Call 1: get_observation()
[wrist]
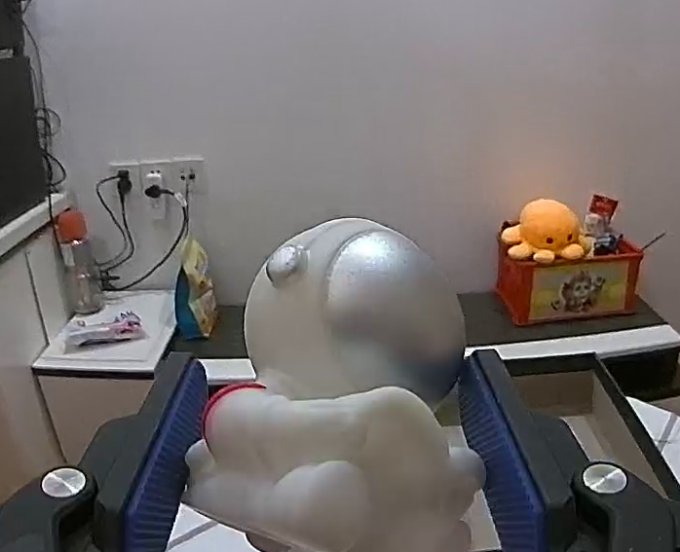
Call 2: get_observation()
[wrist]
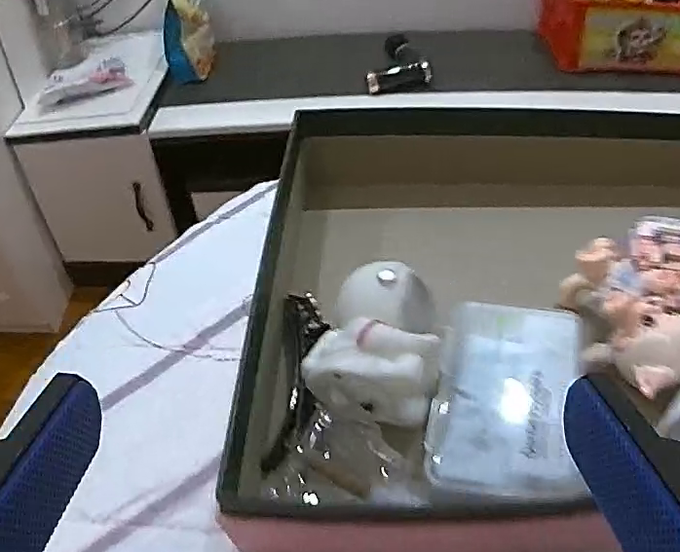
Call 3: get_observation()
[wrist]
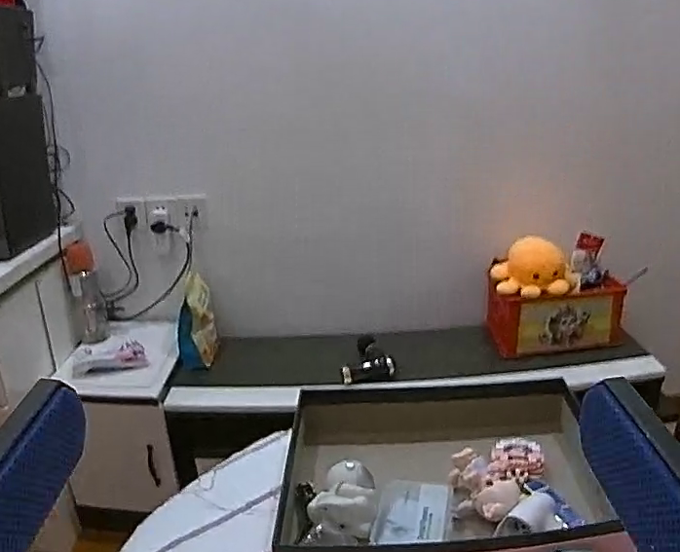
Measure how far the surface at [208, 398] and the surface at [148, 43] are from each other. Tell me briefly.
~2.9 ft
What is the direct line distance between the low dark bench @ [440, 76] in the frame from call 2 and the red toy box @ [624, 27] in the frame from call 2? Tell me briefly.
About 1.3 ft, straight-line.
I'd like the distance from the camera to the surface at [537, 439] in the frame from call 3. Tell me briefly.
Roughly 2.0 ft from the viewpoint.
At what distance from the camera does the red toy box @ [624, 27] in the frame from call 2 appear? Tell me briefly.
Roughly 3.3 ft.
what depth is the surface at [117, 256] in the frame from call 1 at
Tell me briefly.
The camera is 4.9 ft from the surface at [117, 256] in the frame from call 1.
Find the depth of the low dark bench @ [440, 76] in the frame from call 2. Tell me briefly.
Looks like 3.5 ft.
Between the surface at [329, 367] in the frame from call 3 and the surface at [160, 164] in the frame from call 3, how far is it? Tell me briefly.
approx 2.2 ft
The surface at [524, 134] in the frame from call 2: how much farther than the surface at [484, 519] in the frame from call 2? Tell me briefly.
It's 0.5 ft farther away.
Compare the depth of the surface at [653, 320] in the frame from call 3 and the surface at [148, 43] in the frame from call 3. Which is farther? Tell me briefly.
The surface at [653, 320] in the frame from call 3 sits farther back.
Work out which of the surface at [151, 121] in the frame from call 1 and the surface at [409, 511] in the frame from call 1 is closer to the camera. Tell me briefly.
Pretty sure it's the surface at [409, 511] in the frame from call 1.
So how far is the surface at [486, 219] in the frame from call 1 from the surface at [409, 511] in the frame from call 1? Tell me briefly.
About 4.8 ft.
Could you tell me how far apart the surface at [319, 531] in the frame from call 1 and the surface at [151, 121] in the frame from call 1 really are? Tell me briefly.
I'd say 4.8 ft.
